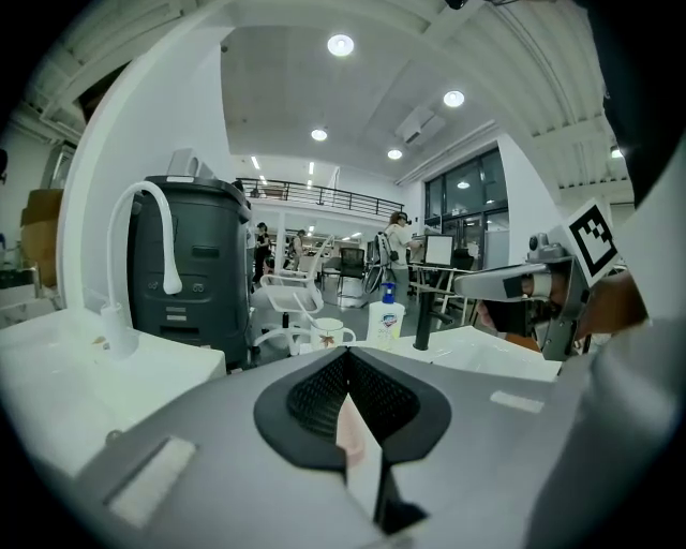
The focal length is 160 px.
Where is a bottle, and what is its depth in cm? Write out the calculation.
Location: (387, 313)
Endpoints: (368, 312), (402, 319)
Size in the image = sqrt((402 - 368)^2 + (319 - 312)^2) = 35 px
Physical size: about 8.8 cm
Depth = focal length * physical size / size in the image = 160 * 8.8 / 35 = 40.2 cm
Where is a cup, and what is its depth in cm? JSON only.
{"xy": [327, 336], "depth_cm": 32.8}
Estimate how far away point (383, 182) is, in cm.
622.1
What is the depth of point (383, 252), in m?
2.225
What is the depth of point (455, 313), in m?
2.379
